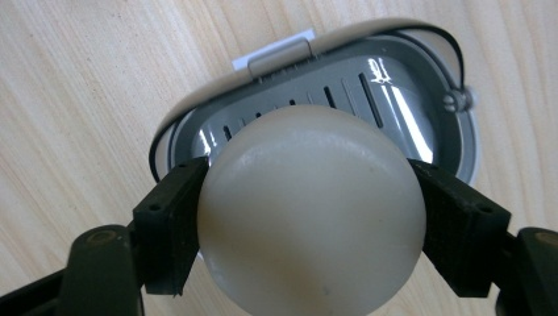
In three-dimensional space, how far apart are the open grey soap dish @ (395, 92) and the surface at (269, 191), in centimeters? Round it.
11 centimeters

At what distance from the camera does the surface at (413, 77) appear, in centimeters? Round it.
15 centimeters

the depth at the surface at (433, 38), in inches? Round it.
6 inches

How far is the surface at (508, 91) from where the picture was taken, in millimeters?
158 millimeters

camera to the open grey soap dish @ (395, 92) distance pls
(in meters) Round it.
0.15 meters

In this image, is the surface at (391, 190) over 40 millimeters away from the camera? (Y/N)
Y

